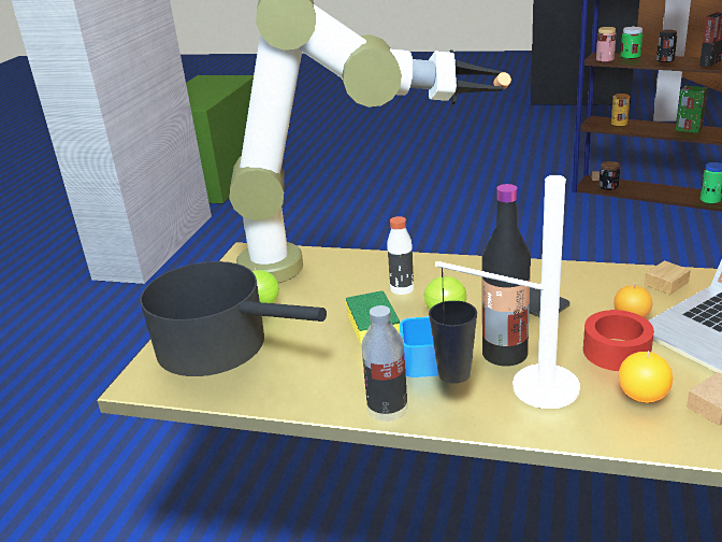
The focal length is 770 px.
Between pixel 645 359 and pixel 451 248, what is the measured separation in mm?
1818

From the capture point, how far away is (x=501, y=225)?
1167 mm

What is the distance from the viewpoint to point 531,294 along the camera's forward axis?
1437mm

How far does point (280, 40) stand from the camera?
134.5cm

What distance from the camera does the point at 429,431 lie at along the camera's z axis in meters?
1.139

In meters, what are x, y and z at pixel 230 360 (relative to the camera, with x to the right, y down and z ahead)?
(-0.221, 0.152, 1.311)

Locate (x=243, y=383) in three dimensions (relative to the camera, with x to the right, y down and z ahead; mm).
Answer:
(-195, 186, 1282)

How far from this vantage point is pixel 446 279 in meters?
1.385

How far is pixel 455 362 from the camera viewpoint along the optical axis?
1.118 metres

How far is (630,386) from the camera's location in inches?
44.52

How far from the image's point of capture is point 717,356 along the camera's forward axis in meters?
1.219

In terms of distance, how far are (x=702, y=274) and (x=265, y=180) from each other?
2.804 feet

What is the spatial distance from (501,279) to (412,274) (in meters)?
0.421

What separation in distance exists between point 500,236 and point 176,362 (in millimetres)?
578

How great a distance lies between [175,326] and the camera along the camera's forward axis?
1.260 metres

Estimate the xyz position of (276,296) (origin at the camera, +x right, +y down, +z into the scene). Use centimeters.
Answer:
(-16.1, 4.8, 147.0)

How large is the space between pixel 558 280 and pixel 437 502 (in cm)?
90.6
